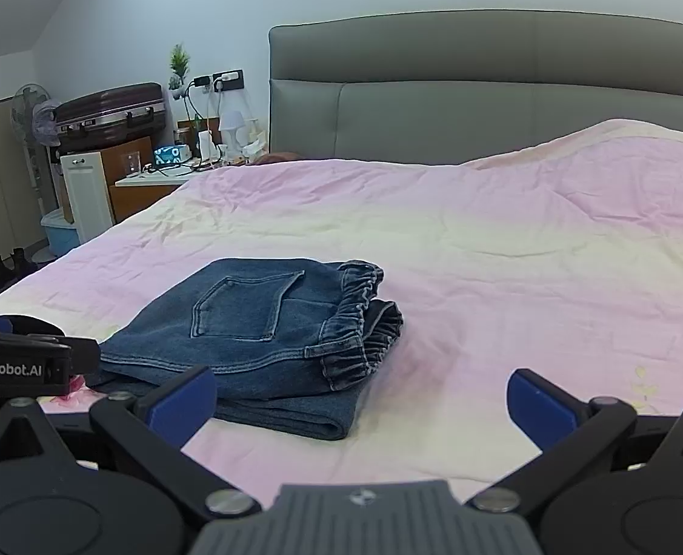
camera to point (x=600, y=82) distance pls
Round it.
Point (x=600, y=82) sits about 107 centimetres away.
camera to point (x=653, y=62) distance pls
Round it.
Point (x=653, y=62) sits about 97 centimetres away.
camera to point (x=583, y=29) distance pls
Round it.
Point (x=583, y=29) sits about 105 centimetres away.
